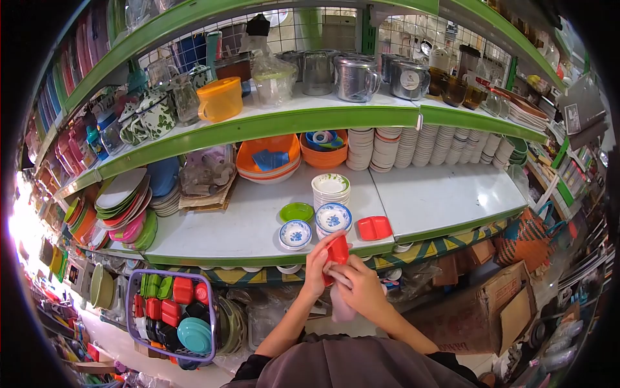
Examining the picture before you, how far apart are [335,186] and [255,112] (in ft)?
0.95

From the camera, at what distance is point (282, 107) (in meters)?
0.35

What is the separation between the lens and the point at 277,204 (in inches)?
25.56

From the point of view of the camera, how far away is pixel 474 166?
2.528 ft

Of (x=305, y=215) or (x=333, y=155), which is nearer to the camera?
(x=305, y=215)

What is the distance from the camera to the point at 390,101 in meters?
0.36

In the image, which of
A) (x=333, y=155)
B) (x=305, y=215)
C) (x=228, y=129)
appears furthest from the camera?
(x=333, y=155)

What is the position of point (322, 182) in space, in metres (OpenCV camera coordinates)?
(0.012, -0.036, 0.539)

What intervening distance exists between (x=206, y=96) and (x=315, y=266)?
364 mm

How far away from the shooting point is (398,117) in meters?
0.34

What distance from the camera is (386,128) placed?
609 mm

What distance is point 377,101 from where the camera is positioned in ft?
1.18

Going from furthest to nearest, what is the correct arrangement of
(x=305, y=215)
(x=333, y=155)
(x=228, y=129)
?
(x=333, y=155)
(x=305, y=215)
(x=228, y=129)

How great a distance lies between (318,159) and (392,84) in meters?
0.37

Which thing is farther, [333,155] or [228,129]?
[333,155]

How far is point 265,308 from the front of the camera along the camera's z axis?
72.0 centimetres

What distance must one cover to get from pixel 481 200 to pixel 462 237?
0.597ft

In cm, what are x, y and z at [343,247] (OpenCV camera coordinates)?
(5.2, 10.8, 40.3)

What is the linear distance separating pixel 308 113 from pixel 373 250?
0.42 meters

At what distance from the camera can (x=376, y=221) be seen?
58.1cm

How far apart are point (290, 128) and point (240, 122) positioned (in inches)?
3.76

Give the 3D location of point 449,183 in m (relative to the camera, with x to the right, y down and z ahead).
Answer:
(0.540, -0.048, 0.689)
